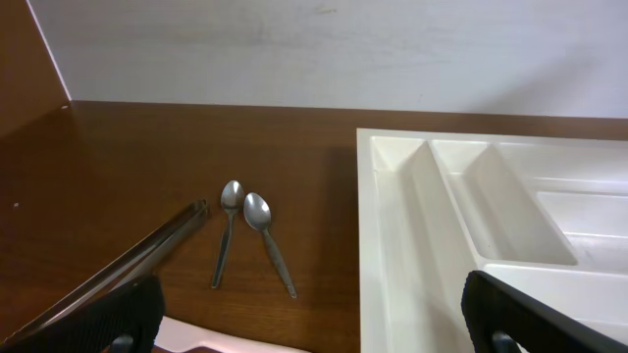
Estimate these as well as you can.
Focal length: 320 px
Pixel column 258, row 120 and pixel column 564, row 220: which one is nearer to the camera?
pixel column 564, row 220
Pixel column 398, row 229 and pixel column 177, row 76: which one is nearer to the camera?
pixel column 398, row 229
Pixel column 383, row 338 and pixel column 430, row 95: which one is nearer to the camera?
pixel column 383, row 338
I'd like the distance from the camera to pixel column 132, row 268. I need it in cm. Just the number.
30.1
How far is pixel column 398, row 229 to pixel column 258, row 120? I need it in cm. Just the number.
34.1
